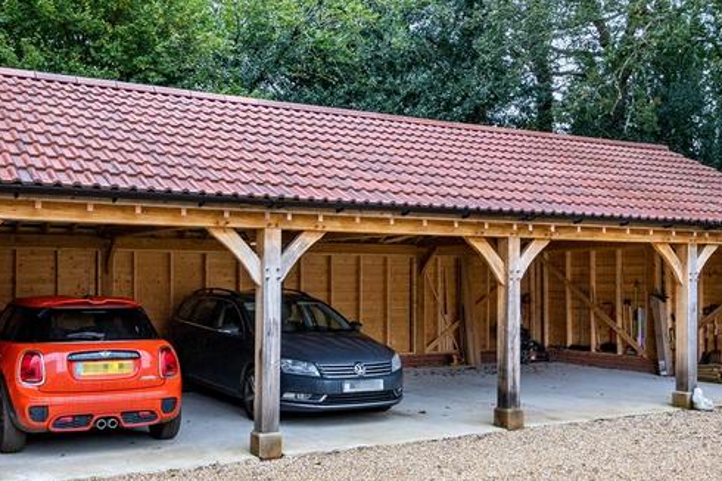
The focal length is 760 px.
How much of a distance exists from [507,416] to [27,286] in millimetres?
7142

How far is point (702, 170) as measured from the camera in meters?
13.6

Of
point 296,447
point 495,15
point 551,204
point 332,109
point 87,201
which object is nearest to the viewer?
point 87,201

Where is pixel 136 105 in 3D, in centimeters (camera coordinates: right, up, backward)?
(-277, 164, -921)

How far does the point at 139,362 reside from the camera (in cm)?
717

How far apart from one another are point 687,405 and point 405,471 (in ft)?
17.3

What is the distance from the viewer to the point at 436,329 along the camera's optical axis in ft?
48.2

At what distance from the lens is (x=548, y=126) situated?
20781 mm

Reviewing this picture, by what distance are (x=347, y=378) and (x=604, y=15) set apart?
13051 millimetres

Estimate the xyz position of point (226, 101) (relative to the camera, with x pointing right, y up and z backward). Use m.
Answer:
(-1.84, 1.87, -10.23)

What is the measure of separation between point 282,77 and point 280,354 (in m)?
11.8

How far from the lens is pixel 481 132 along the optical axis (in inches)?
485

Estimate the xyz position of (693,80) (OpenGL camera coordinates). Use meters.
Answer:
(8.41, 4.06, -20.45)

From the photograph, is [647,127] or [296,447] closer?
[296,447]

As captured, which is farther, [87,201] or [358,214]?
[358,214]

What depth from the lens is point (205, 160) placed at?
797 cm

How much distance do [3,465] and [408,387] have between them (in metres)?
6.56

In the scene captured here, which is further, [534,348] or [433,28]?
[433,28]

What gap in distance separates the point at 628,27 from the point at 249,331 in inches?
466

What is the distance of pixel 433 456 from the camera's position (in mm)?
7458

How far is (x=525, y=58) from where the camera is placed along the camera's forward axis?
18741 millimetres

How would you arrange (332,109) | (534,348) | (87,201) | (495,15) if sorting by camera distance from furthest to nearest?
1. (495,15)
2. (534,348)
3. (332,109)
4. (87,201)

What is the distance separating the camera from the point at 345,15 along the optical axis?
60.5 feet
